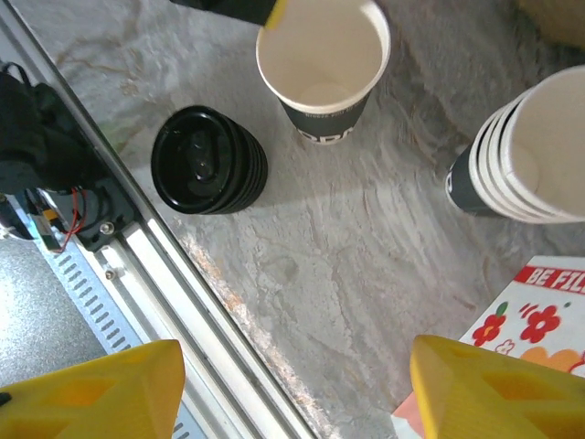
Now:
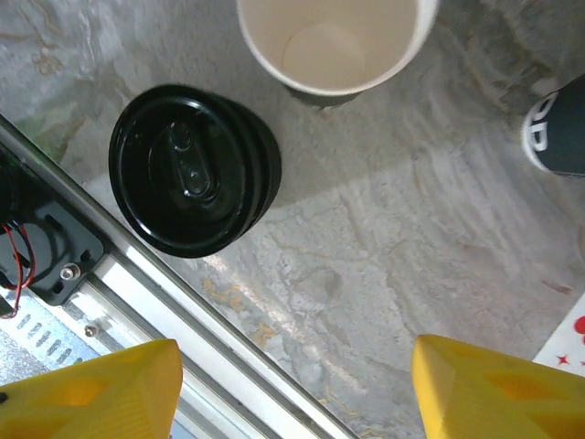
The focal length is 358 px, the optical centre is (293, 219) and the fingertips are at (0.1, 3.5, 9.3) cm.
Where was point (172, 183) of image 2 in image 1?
[188, 168]
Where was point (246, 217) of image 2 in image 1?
[225, 193]
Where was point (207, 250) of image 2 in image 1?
[196, 210]
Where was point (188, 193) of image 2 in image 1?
[197, 175]
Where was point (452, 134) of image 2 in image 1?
[394, 174]
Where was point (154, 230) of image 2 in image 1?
[169, 194]
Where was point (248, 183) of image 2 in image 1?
[231, 172]
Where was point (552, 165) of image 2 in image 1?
[462, 205]
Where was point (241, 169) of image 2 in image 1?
[229, 163]
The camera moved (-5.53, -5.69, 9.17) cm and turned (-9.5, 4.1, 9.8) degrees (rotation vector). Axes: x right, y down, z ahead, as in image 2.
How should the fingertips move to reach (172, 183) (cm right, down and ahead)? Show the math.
In image 1: (188, 168)
Lens distortion: small
Without the rotation = (188, 168) rotated by (9.5, -4.1, -9.8) degrees = (142, 126)
Parallax in y = 126 - 183 = -57 px
Pixels from centre = 126 - 219 = -93 px
Depth = (focal length * move down - pixels from centre * move ahead) / parallax = (358 * (-5.69) - (-93) * 9.17) / (-57) = (-2037.02 - (-852.81)) / (-57) = -1184.21 / (-57) = 20.8 cm
Right of the camera = (x - centre x) * depth / focal length = (172 - 293) * 20.8 / 358 = -7.0 cm
Down from the camera = (y - centre y) * depth / focal length = (183 - 219) * 20.8 / 358 = -2.1 cm
Offset = (right, down, depth) - fingertips = (-7.0, -2.1, 20.8) - (0.1, 3.5, 9.3) = (-7.1, -5.6, 11.5) cm
Between the fingers? no
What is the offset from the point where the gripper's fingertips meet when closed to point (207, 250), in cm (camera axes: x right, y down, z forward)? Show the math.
In image 1: (196, 210)
Lens distortion: small
Without the rotation = (196, 210) rotated by (9.5, -4.1, -9.8) degrees = (161, 169)
Parallax in y = 169 - 250 = -81 px
Pixels from centre = 169 - 219 = -50 px
Depth = (focal length * move down - pixels from centre * move ahead) / parallax = (358 * (-5.69) - (-50) * 9.17) / (-81) = (-2037.02 - (-458.5)) / (-81) = -1578.52 / (-81) = 19.5 cm
Right of the camera = (x - centre x) * depth / focal length = (207 - 293) * 19.5 / 358 = -4.7 cm
Down from the camera = (y - centre y) * depth / focal length = (250 - 219) * 19.5 / 358 = 1.7 cm
Offset = (right, down, depth) - fingertips = (-4.7, 1.7, 19.5) - (0.1, 3.5, 9.3) = (-4.8, -1.8, 10.2) cm
Between the fingers? no
